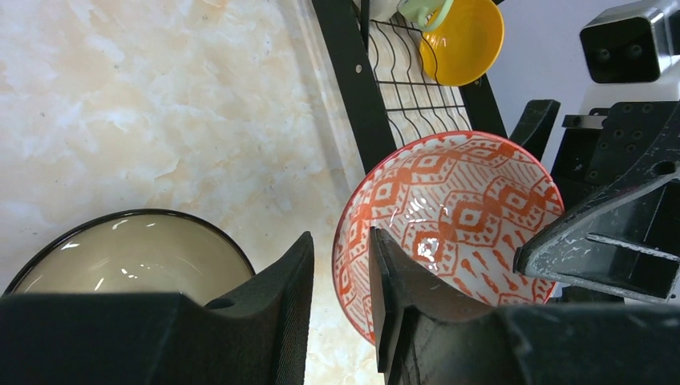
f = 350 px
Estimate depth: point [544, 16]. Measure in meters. 0.648 m
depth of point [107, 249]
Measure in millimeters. 201 mm
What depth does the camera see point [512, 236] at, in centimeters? 16.6 cm
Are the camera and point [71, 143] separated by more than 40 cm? no
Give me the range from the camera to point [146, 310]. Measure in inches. 1.3 in
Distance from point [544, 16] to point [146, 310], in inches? 31.8 in
